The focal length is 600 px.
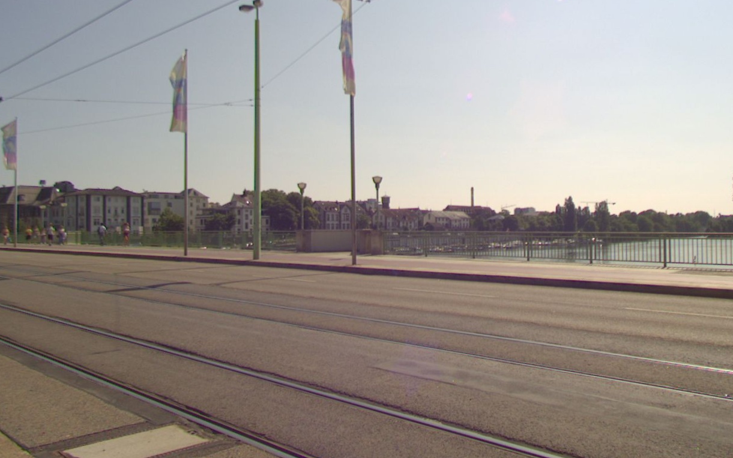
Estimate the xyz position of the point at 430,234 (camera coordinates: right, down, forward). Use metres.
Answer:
(2.72, 0.22, 24.88)

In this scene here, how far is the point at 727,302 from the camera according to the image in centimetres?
1179

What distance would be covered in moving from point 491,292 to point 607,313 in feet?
13.4

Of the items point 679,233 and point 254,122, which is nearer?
point 679,233

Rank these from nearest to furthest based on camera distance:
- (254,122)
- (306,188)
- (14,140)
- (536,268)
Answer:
(536,268)
(254,122)
(306,188)
(14,140)

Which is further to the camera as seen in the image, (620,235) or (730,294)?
(620,235)

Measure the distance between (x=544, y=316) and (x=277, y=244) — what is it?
23846 mm

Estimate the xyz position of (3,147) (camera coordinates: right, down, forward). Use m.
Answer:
(-27.95, -6.19, 48.33)

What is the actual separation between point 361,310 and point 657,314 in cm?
503

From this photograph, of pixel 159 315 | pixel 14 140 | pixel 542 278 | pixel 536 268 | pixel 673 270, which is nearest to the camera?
pixel 159 315

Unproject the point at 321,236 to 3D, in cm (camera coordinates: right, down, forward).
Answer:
(-220, 35, 3019)

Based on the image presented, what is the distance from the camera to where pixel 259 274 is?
70.2 feet

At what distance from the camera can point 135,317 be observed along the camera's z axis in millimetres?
9772

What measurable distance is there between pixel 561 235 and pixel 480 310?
11155 millimetres

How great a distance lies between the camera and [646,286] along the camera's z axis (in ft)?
44.5

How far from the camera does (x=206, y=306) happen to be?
434 inches

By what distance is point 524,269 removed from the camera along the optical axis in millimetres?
18599

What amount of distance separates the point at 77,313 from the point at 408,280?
31.7 feet

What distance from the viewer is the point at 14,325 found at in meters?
9.12

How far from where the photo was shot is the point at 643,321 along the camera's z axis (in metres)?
9.06

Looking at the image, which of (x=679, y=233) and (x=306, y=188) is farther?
(x=306, y=188)

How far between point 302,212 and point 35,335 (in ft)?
73.6

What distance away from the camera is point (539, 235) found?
21.2 m
